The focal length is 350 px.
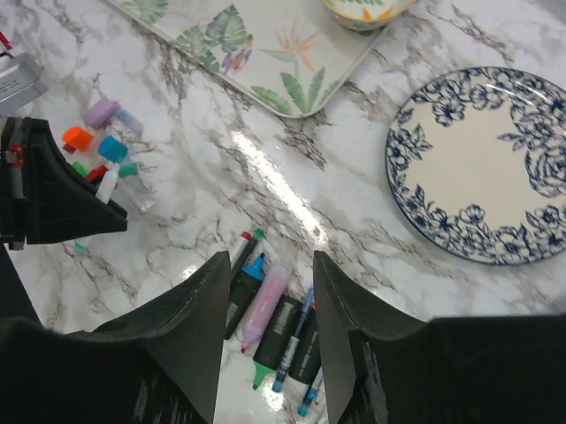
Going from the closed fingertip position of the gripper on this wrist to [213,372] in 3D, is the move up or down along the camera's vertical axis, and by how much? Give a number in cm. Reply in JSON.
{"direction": "down", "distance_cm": 3.2}

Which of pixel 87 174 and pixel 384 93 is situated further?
pixel 87 174

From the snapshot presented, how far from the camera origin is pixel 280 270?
370 mm

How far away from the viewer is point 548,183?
1.167ft

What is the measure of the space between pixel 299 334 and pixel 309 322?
1.6 cm

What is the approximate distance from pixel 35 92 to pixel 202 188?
196 mm

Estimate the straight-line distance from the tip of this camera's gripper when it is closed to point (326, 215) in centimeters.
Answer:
24.6

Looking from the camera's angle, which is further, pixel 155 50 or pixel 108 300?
pixel 155 50

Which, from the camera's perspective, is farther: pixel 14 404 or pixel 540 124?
pixel 540 124

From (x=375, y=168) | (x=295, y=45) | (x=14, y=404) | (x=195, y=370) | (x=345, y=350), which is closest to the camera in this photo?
(x=14, y=404)

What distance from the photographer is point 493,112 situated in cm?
38.0

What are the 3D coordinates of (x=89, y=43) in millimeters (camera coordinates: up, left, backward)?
(242, 278, -487)

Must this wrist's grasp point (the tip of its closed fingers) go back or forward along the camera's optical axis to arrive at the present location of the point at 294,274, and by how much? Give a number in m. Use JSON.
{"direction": "forward", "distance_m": 0.231}

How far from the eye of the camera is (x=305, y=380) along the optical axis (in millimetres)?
345

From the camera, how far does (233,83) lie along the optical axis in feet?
1.384

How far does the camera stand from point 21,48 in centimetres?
50.2

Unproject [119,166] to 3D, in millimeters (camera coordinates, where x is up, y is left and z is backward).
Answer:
(59, 206, -429)

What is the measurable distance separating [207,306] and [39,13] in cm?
62.4

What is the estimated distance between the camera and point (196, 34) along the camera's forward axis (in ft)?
1.501

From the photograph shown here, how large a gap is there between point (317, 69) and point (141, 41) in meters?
0.251

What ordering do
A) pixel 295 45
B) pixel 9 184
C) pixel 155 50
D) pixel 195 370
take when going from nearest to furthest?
pixel 195 370, pixel 9 184, pixel 295 45, pixel 155 50

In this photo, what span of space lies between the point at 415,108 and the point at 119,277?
39.0 cm

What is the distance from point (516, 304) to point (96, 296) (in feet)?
1.503

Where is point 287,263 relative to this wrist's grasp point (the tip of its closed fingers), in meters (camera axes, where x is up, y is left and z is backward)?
(-0.035, -0.009, -0.230)

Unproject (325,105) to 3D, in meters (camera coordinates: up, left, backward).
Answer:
(0.131, -0.049, -0.418)

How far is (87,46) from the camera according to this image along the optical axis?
48.6 cm

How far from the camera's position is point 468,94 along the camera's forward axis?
38.5 centimetres
